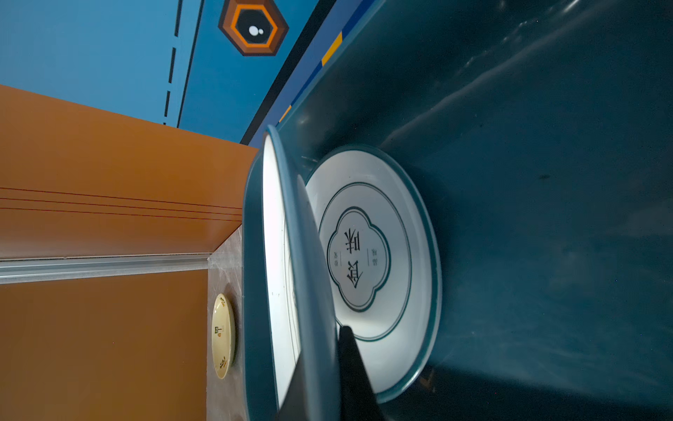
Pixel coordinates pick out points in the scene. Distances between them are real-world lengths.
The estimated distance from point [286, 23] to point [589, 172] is 7.6 inches.
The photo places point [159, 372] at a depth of 24.7 inches.
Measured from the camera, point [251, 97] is 8.9 inches away.
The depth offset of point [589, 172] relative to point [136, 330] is -20.8 inches.
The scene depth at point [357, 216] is 7.6 inches.
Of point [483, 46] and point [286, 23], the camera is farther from point [286, 23].
